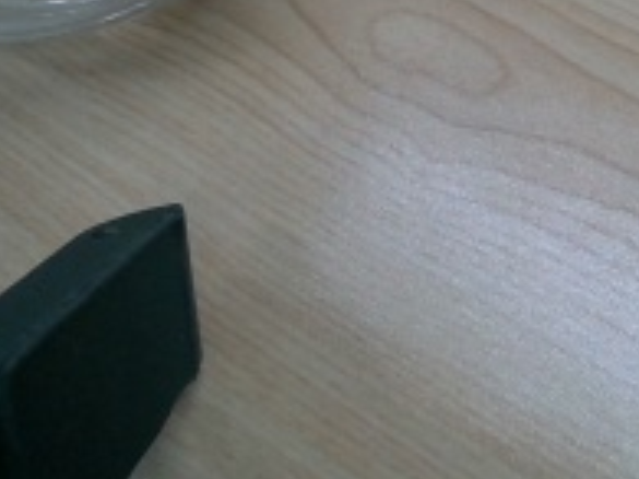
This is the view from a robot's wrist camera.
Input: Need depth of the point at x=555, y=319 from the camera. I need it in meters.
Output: The camera is 0.098 m from the point at x=555, y=319.
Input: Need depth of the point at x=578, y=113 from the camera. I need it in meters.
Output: The camera is 0.108 m from the point at x=578, y=113.
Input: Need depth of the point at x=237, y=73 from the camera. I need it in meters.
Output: The camera is 0.121 m from the point at x=237, y=73.
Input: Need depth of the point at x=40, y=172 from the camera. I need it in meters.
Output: The camera is 0.122 m from the point at x=40, y=172.
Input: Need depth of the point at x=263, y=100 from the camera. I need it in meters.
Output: The camera is 0.119 m from the point at x=263, y=100.
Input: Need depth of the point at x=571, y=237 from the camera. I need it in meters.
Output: The camera is 0.101 m from the point at x=571, y=237.
